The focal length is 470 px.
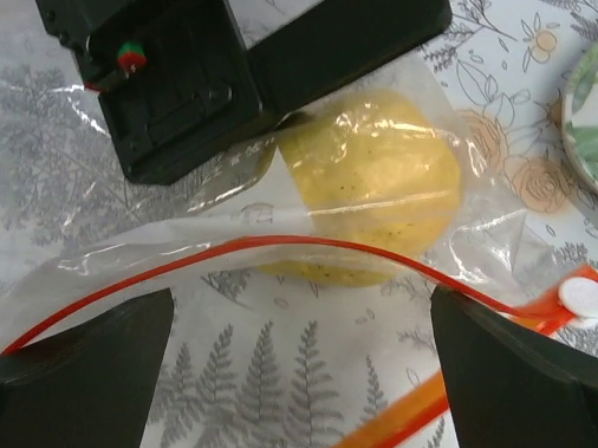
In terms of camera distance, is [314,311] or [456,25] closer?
[314,311]

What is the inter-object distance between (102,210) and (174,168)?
92mm

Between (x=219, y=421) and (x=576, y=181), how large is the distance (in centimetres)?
20.0

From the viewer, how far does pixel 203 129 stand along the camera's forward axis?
0.129 m

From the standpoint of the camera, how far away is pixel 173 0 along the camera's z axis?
0.400 ft

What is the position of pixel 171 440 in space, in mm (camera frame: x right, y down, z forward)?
(-55, 93, 196)

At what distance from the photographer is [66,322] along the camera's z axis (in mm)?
201

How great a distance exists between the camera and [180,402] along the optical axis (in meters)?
0.199

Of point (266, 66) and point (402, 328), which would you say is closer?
point (266, 66)

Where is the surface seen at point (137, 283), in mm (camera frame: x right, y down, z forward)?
(-71, 26, 205)

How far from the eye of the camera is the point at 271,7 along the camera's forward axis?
22.8 centimetres

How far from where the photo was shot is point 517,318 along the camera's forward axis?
20.5 centimetres

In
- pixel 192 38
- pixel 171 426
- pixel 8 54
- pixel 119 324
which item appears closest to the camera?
pixel 119 324

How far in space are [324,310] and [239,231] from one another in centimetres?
5.2

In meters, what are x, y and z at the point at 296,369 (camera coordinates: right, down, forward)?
(-0.001, 0.064, 0.203)

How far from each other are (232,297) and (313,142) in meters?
0.077

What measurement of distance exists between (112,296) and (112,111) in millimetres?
95

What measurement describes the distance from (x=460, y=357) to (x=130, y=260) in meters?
0.146

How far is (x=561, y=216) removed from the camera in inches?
8.59

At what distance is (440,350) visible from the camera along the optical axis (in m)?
0.138

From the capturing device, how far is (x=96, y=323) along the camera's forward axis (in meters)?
0.108

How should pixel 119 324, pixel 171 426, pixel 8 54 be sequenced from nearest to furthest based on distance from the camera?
pixel 119 324
pixel 171 426
pixel 8 54

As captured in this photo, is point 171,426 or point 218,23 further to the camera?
point 171,426
